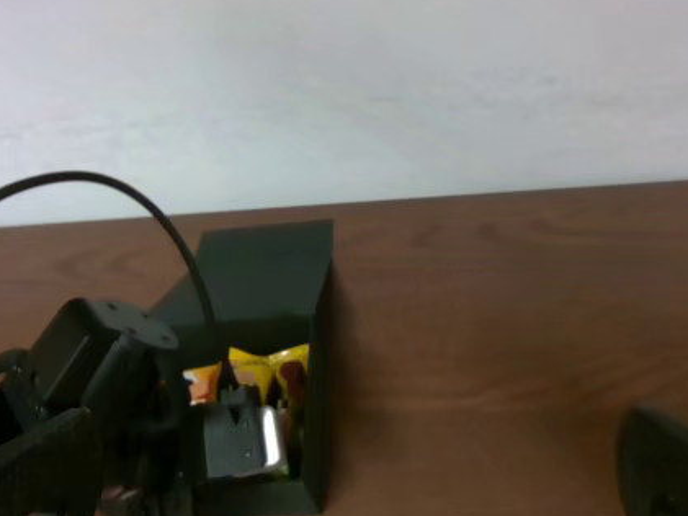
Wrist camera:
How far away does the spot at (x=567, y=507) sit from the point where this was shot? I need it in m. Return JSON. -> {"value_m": 0.470}
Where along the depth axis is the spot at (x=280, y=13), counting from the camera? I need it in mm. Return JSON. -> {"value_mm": 651}
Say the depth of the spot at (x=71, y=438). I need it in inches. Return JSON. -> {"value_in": 3.4}
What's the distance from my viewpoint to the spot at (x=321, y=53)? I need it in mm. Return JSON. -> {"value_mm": 679}
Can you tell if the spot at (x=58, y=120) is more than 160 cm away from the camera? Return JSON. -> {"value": false}
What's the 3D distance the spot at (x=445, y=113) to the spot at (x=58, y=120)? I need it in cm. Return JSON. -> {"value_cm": 55.7}
